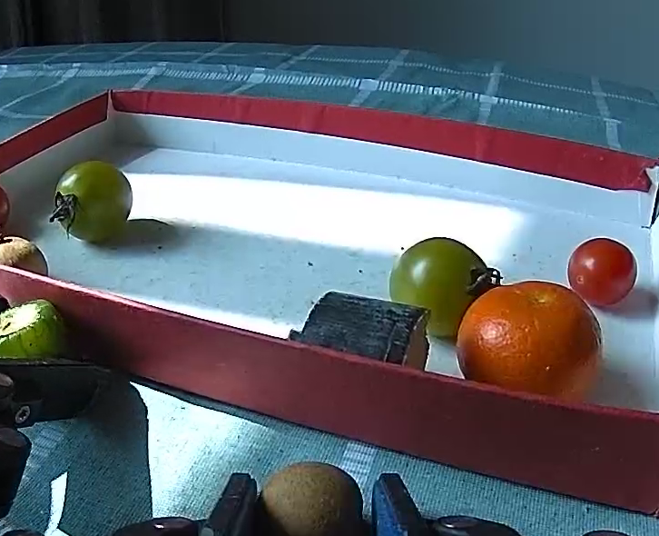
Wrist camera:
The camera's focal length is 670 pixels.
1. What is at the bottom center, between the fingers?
It is a brown, round fruit.
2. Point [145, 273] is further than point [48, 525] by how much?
~0.11 metres
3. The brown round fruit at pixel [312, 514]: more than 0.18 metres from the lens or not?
Nope
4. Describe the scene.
A shallow white box with red edges sits on a teal checked cloth, holding green and red tomatoes, an orange citrus fruit and a dark-skinned chunk. Bright light falls across the box floor. In the foreground, dark gripper fingers are around a brown round fruit, and more produce shows at the left edge.
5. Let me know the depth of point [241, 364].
~0.19 metres
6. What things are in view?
Tomatoes, an orange citrus fruit, brown round fruits, a dark chunk, a cut green piece, a shallow box, a checked cloth and gripper parts.
